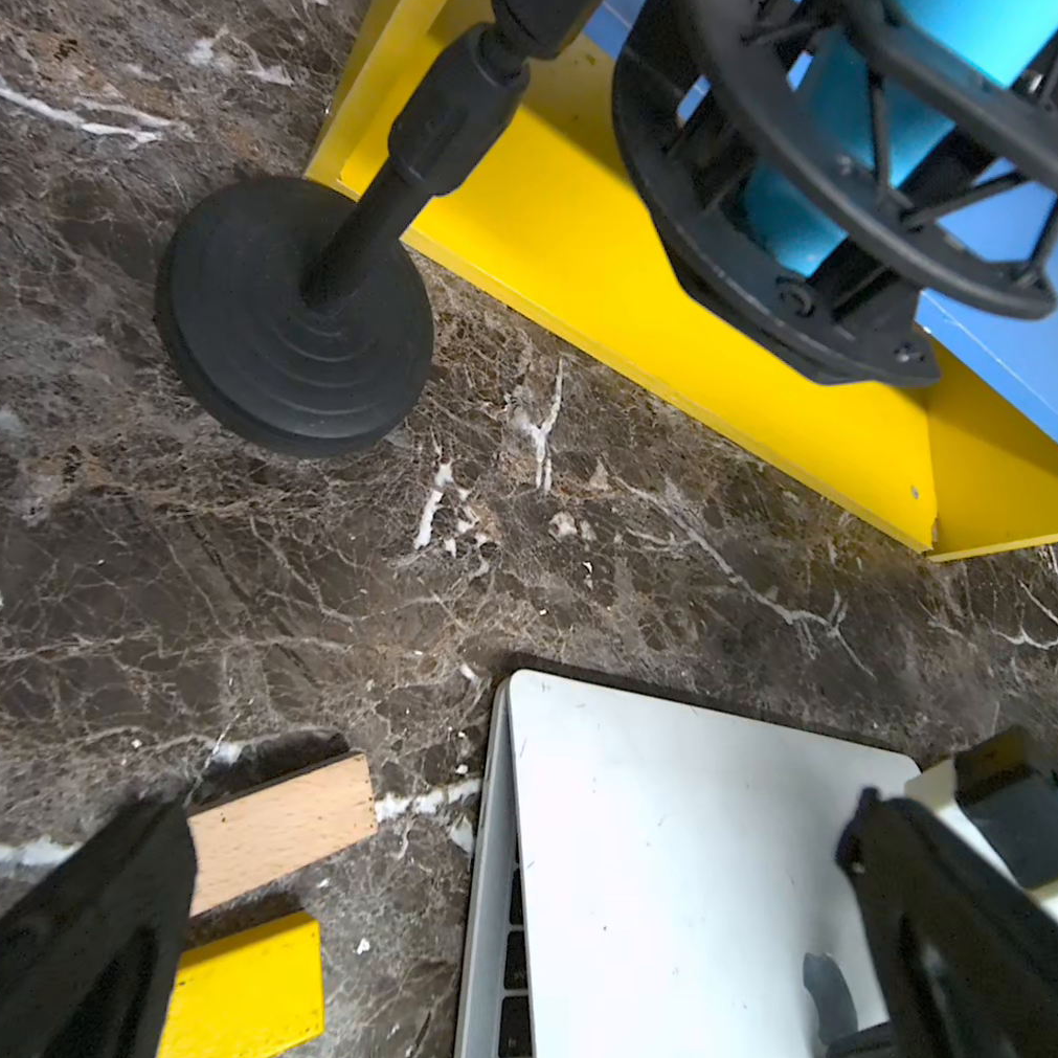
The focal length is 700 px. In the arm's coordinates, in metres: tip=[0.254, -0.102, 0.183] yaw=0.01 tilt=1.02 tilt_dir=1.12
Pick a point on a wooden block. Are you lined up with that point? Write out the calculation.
Wooden block: pixel (283, 827)
Going straight down, the gripper lands at: (206, 786)
Offset right in the picture ≈ 0.022 m
Offset up in the picture ≈ -0.010 m
Picture right, in the arm's axes = (cos(yaw), sin(yaw)) = (cos(0.01), sin(0.01)) = (1.000, 0.010)
Picture up, in the arm's axes = (-sin(yaw), cos(yaw)) = (-0.010, 1.000)
Move = offset right · picture right + offset up · picture up = 0.022 · (1.000, 0.010) + (-0.010) · (-0.010, 1.000) = (0.022, -0.010) m
Target = tip + move = (0.254, -0.102) + (0.022, -0.010) = (0.276, -0.112) m
Distance to move = √(0.022² + (-0.010)²) = 0.024 m
Lined up (within 0.02 m)? 0.024 ≥ 0.02, so no
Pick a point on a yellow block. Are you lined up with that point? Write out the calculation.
Yellow block: pixel (248, 984)
Going straight down, the gripper lands at: (206, 786)
Offset right in the picture ≈ 0.017 m
Offset up in the picture ≈ -0.048 m
Picture right, in the arm's axes = (cos(yaw), sin(yaw)) = (cos(0.01), sin(0.01)) = (1.000, 0.010)
Picture up, in the arm's axes = (-sin(yaw), cos(yaw)) = (-0.010, 1.000)
Move = offset right · picture right + offset up · picture up = 0.017 · (1.000, 0.010) + (-0.048) · (-0.010, 1.000) = (0.017, -0.048) m
Target = tip + move = (0.254, -0.102) + (0.017, -0.048) = (0.271, -0.150) m
Distance to move = √(0.017² + (-0.048)²) = 0.051 m
Lined up (within 0.02 m)? 0.051 ≥ 0.02, so no
